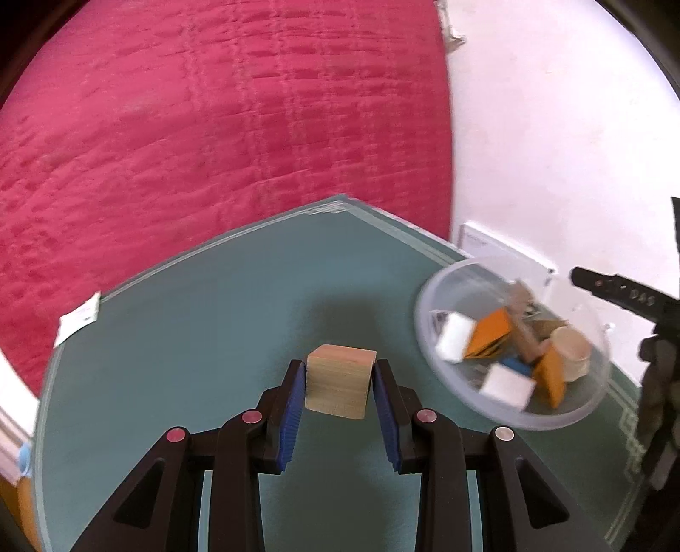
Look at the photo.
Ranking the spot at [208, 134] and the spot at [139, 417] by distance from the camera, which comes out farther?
The spot at [208, 134].
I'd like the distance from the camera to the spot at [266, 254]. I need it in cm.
42.5 cm.
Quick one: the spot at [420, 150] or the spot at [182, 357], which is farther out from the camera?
The spot at [420, 150].
